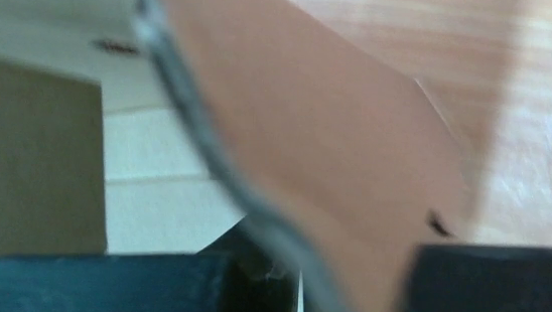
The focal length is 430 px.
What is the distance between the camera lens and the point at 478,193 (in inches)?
5.27

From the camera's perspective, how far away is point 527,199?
12.8cm

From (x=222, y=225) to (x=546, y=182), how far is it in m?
0.118

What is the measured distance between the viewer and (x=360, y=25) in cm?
14.0

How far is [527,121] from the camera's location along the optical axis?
124mm

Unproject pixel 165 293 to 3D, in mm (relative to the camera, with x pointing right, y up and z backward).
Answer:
(-8, -10, -34)

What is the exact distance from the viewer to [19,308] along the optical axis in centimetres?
3.4

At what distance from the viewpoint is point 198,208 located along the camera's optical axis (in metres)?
0.183

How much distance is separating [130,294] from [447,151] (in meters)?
0.116

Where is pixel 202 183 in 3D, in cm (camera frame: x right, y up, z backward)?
(-2.9, -1.1, -18.0)

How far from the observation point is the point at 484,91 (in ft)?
0.419

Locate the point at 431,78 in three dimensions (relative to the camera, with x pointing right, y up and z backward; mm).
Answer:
(50, 25, -133)

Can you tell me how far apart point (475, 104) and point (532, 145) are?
0.067ft

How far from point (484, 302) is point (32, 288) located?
0.111 ft

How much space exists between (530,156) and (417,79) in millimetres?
41

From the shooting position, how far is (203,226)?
0.601 feet

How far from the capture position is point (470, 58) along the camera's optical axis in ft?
0.418
